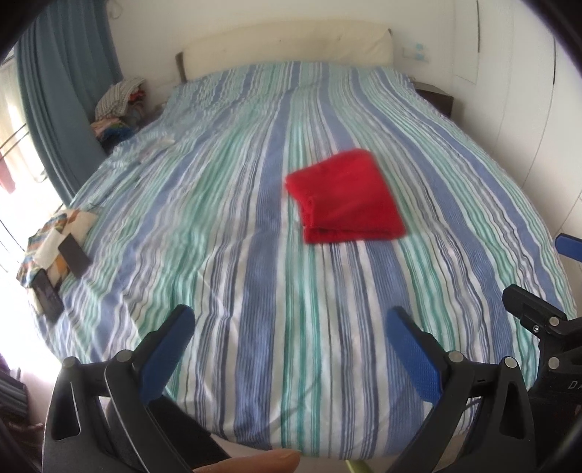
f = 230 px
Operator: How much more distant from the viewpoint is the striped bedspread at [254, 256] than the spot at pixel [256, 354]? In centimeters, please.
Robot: 11.2 centimeters.
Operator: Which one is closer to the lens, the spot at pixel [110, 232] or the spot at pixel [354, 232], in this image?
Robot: The spot at pixel [354, 232].
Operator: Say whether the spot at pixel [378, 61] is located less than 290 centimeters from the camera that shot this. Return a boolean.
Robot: True
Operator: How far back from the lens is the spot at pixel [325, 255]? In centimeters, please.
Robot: 37.0 centimeters.
